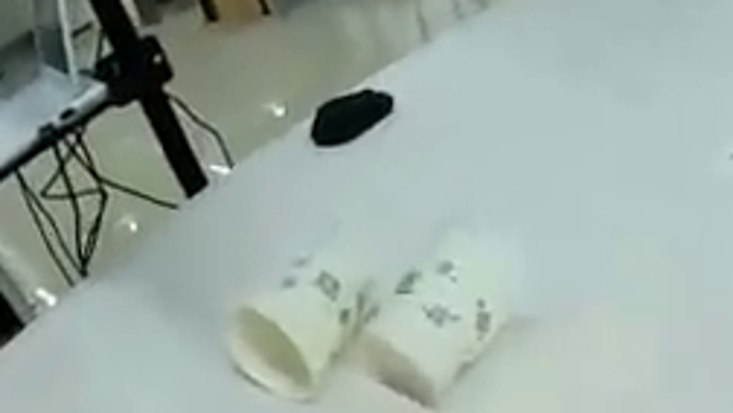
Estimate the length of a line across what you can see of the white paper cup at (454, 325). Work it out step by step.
Physical size ≈ 6.0 cm
Edges: (399, 281), (485, 350)
Apparent size = √((485 - 399)² + (350 - 281)²) = 110 px
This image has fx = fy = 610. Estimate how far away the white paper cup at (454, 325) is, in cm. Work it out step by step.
Distance from the camera = focal length · physical size / apparent size = 610 · 6.0 / 110 = 33.3 cm
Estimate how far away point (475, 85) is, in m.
0.669
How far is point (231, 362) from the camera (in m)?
0.411
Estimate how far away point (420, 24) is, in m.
3.327
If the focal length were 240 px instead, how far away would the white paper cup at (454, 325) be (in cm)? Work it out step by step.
Distance from the camera = focal length · physical size / apparent size = 240 · 6.0 / 110 = 13.1 cm
